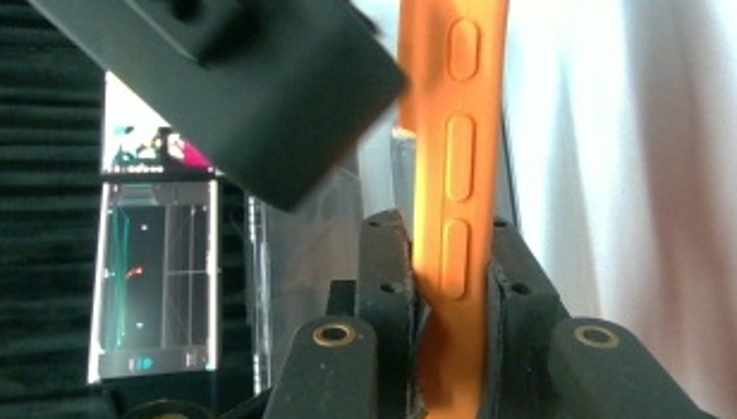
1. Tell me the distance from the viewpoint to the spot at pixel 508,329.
Around 7.7 cm.
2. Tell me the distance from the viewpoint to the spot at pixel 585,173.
Around 16.7 cm.
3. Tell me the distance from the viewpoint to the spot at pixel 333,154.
Around 6.1 cm.
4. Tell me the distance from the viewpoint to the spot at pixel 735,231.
Around 11.6 cm.
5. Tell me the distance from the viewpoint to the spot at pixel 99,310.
Around 144.0 cm.
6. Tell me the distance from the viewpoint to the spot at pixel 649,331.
Around 14.1 cm.
